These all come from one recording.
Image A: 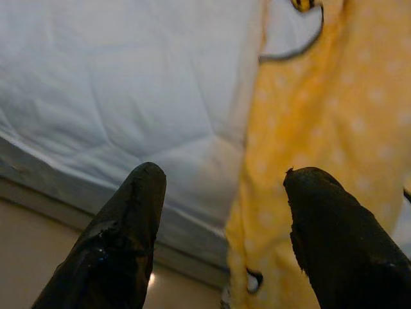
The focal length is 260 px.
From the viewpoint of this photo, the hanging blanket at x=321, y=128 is 0.214 m away.
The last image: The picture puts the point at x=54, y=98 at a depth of 0.284 m.
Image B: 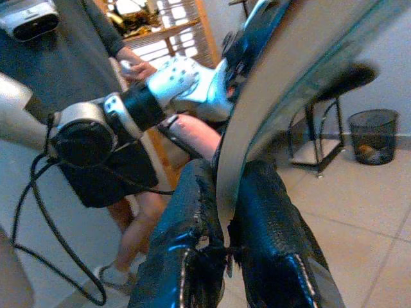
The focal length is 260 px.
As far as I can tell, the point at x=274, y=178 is 0.075 m from the camera.
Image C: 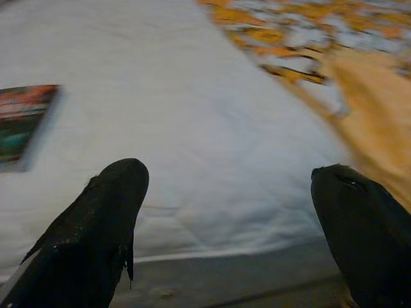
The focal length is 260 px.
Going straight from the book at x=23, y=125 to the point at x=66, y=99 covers 0.103 m.
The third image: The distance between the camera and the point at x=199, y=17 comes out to 0.865 m.
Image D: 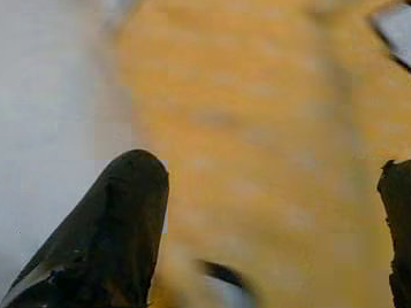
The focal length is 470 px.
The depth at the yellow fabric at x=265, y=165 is 0.226 m.
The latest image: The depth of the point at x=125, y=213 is 0.081 m.
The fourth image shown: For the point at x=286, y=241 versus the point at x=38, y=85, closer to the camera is the point at x=286, y=241.
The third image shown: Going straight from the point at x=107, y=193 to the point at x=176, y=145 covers 0.332 m.
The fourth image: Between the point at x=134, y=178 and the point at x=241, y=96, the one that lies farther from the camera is the point at x=241, y=96.
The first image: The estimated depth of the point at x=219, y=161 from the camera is 0.271 m.
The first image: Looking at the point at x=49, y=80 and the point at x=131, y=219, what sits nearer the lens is the point at x=131, y=219.
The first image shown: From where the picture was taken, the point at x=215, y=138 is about 0.271 m away.
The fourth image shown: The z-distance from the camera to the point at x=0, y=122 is 0.361 m.
